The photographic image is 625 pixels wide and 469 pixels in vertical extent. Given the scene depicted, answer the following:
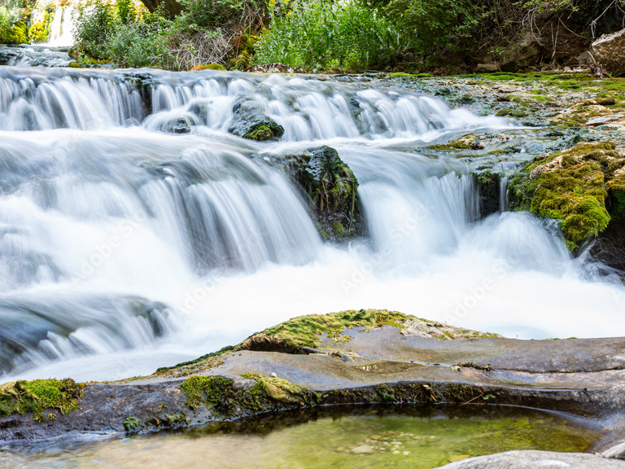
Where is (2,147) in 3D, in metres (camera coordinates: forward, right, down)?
(6.41, -3.58, -1.00)

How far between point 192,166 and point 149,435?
15.4 ft

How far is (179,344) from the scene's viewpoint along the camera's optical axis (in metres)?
4.06

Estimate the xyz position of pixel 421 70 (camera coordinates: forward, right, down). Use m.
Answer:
(14.38, 2.74, -4.15)

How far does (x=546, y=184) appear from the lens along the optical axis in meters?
6.35

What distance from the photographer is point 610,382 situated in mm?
2258

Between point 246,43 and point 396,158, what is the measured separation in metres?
11.8

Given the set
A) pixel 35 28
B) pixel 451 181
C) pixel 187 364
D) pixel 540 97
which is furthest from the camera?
pixel 35 28

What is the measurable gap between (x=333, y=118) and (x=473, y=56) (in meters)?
6.16

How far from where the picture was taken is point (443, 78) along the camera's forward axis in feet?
40.8

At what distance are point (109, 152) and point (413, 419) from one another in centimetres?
564

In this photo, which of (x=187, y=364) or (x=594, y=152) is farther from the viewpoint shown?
(x=594, y=152)

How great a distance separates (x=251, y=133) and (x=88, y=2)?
48.4 feet

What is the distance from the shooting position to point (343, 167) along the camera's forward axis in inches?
259

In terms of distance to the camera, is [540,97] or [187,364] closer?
[187,364]

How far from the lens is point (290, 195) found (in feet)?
21.3

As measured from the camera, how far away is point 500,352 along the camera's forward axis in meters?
2.78

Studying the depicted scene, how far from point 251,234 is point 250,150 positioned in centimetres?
185

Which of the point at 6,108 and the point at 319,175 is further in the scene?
the point at 6,108

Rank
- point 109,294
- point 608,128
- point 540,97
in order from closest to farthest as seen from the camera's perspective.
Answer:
point 109,294
point 608,128
point 540,97

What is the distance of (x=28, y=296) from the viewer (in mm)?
4137

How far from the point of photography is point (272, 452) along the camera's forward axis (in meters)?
1.96

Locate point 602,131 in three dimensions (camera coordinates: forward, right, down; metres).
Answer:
(8.16, 4.12, -1.46)
